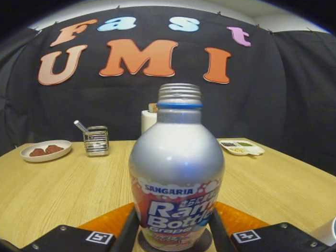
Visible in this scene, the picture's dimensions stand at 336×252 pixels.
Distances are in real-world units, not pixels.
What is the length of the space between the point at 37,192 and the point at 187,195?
30.7 cm

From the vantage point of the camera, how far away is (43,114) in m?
0.58

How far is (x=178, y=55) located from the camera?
23.35 inches

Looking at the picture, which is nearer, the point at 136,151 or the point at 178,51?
the point at 136,151

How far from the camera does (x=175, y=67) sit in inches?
23.69

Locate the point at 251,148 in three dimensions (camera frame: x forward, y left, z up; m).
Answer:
(0.501, -0.298, -0.079)

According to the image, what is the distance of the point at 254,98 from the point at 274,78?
0.20 m

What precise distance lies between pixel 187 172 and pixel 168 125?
0.03 m

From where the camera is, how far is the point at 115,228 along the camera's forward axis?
7.7cm

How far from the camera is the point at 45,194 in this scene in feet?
0.65

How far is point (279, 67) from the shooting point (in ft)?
2.07

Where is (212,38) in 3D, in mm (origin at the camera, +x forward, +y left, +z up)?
(585, -194, 463)

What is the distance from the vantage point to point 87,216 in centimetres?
16.4

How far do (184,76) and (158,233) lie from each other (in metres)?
0.62

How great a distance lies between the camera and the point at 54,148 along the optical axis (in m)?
0.43

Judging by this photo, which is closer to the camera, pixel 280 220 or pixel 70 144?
pixel 280 220

